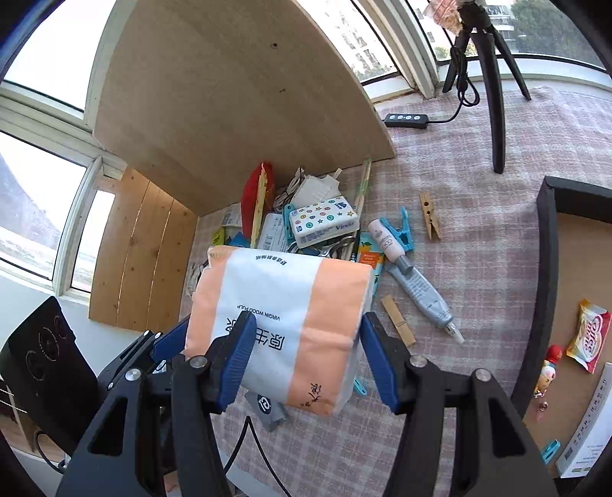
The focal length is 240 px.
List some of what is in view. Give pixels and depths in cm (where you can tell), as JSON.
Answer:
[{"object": "table", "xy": [478, 160], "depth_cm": 20.8}, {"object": "snack packet", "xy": [589, 337]}, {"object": "container", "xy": [545, 267]}]

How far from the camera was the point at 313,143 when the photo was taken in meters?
0.303

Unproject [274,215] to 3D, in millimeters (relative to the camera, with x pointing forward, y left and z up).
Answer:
(343, 47, 58)

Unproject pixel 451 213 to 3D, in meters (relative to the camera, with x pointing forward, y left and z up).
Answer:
(0.222, -0.160, 0.046)

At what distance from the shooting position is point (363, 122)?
0.249 m

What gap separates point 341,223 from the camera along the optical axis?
0.258 m

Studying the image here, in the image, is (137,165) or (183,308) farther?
(183,308)

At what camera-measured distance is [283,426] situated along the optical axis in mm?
277

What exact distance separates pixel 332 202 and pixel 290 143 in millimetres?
116

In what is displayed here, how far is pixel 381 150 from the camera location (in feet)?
0.921

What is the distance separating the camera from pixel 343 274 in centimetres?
11.7

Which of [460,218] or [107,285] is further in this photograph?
[107,285]

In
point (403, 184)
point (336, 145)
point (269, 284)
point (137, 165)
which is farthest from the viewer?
point (137, 165)

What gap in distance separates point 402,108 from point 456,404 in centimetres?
38.0

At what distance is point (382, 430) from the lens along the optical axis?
7.83 inches

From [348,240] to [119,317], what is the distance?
0.599m

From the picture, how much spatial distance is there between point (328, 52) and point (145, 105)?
0.313 metres

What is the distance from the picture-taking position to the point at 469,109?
0.222 metres
